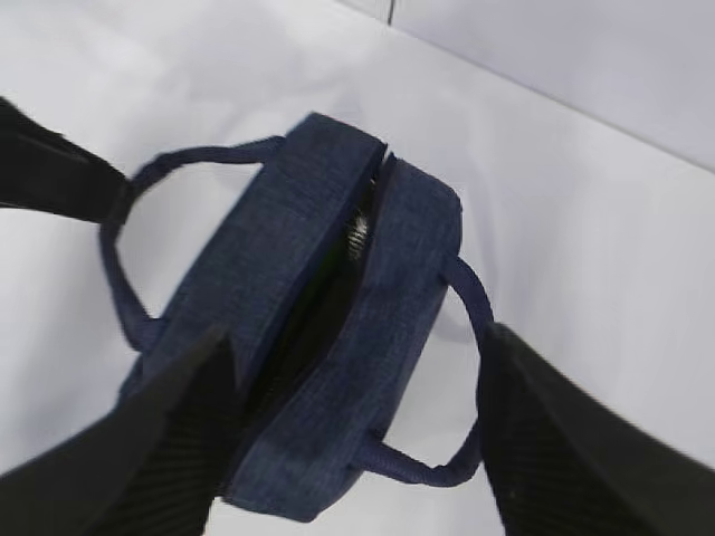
What's the camera's distance to the surface at [373, 420]? -> That's 0.276 m.
Find the depth of the surface at [339, 40]. -> Around 0.547 m.
How much distance separates the camera from the surface at [623, 21]? -> That's 0.412 m.
depth of the surface at [312, 458] -> 0.271 m.
Determine whether the surface at [562, 514] is located at a distance greater than 0.047 m from the camera. -> Yes
